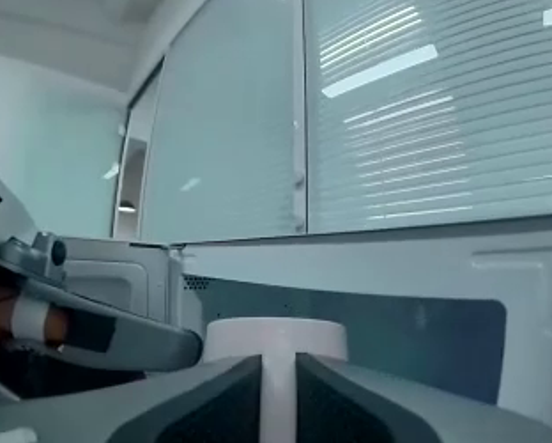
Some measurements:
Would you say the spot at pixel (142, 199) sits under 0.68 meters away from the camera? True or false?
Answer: False.
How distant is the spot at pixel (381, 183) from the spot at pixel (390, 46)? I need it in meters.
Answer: 0.31
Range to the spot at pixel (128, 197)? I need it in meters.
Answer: 2.33
